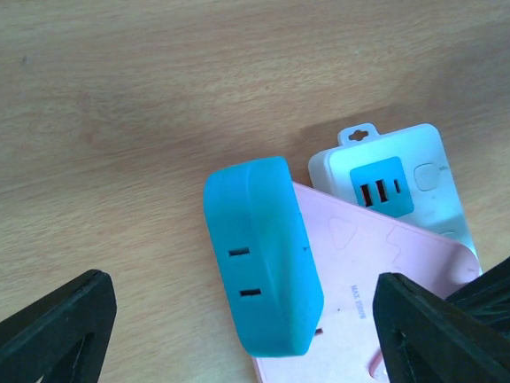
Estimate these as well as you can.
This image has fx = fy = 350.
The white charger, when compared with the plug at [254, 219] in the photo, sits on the right.
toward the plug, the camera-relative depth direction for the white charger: closer
